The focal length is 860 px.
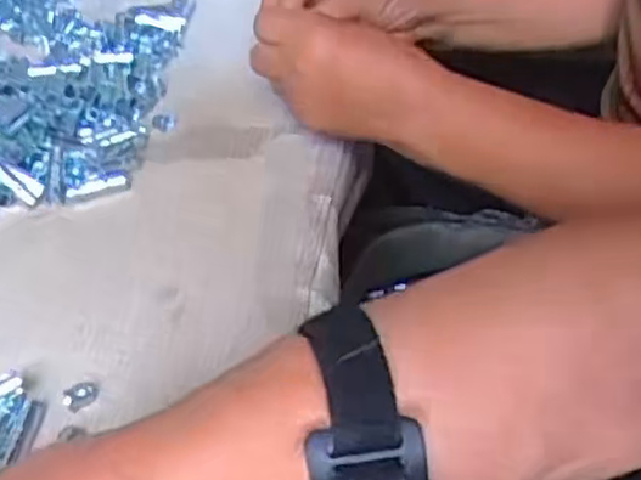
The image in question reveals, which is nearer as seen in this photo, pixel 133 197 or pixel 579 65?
pixel 133 197

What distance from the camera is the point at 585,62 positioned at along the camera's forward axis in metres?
0.729

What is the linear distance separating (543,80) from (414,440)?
0.526 metres

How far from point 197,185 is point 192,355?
0.146 metres

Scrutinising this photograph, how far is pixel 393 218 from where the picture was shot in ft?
2.739

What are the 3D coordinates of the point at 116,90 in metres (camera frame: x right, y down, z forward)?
(-0.149, -0.109, 0.614)

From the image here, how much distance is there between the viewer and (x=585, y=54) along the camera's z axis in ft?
2.359

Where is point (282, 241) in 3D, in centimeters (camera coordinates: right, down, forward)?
(-2.1, 0.1, 48.0)

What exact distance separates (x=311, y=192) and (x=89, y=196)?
142 mm

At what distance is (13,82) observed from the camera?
621 millimetres

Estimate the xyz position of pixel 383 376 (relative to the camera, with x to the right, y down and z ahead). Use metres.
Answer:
(0.019, 0.041, 0.265)

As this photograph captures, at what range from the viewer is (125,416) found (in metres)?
0.402

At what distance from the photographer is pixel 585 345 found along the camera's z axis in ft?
0.868

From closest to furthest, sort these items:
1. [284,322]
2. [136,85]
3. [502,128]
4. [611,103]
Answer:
[284,322] → [502,128] → [136,85] → [611,103]

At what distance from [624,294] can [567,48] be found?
485 millimetres

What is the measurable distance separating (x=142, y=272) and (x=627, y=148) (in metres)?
0.266

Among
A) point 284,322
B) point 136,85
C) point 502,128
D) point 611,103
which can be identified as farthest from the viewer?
point 611,103

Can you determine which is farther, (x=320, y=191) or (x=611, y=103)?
(x=611, y=103)

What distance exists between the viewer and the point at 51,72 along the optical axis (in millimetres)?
632

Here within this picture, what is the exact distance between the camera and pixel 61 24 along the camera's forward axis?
0.724m

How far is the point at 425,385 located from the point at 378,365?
0.015 metres

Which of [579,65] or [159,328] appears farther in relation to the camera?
[579,65]

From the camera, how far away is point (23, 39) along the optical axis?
721 millimetres
